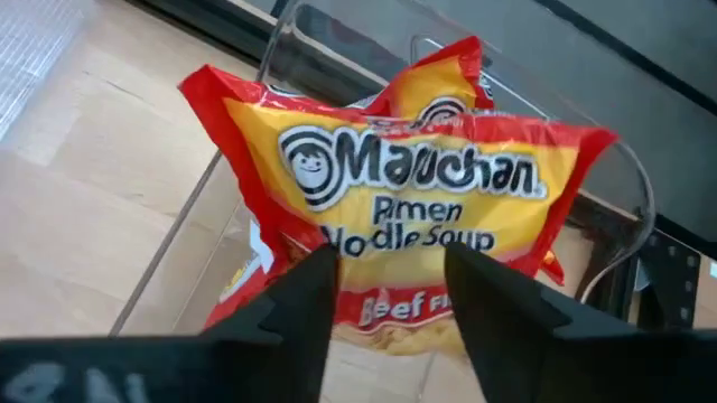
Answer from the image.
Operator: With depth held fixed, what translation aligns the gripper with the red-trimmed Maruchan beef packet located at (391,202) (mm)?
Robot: To point right at the red-trimmed Maruchan beef packet located at (391,202), I need to shift 0 millimeters to the left and 19 millimeters up.
